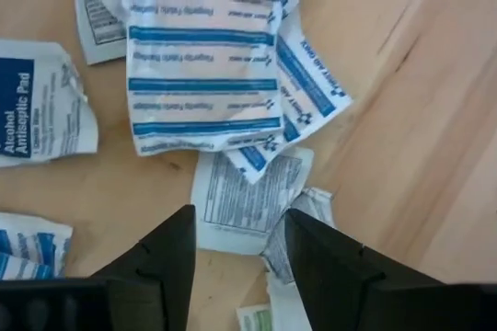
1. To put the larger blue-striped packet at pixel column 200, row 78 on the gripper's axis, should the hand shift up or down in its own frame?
Up
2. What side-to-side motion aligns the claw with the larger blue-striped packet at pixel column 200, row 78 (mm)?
17 millimetres left
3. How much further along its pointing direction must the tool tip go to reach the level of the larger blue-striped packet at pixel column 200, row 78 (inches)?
About 0.8 inches
